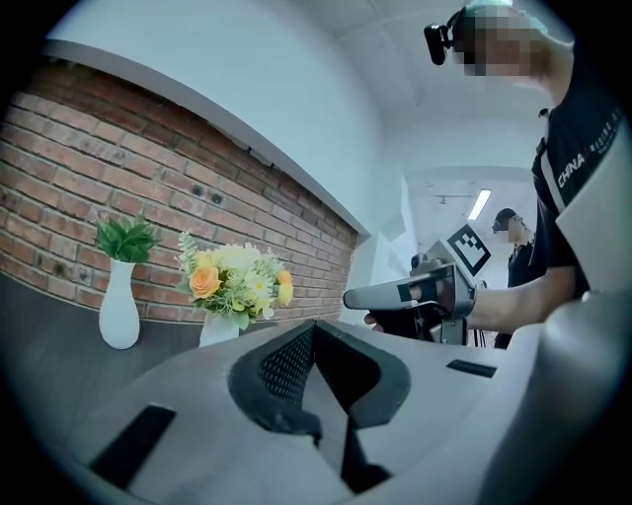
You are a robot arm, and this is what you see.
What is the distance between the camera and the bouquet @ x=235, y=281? roughly 7.2in
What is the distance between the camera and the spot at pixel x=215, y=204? roughly 17.7in
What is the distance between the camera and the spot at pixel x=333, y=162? roughly 28.1in
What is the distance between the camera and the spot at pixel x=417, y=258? roughly 7.8in
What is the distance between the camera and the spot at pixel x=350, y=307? roughly 6.4in
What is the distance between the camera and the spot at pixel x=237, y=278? roughly 7.3in
